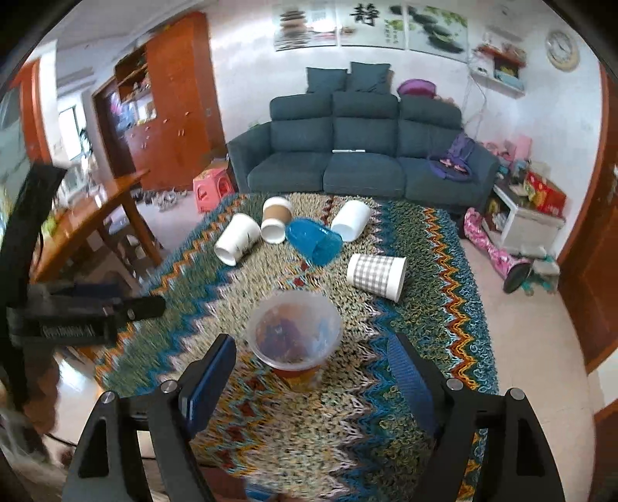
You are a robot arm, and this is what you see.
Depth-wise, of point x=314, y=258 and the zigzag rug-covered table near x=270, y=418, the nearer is the zigzag rug-covered table near x=270, y=418.
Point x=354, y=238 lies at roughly forty-six centimetres from the camera.
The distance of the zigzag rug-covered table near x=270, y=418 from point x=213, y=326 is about seventeen centimetres.
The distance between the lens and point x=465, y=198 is one hundred thirty-four centimetres.
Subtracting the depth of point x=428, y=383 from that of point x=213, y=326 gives twenty-seven centimetres.
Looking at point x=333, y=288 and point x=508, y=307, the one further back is point x=508, y=307.
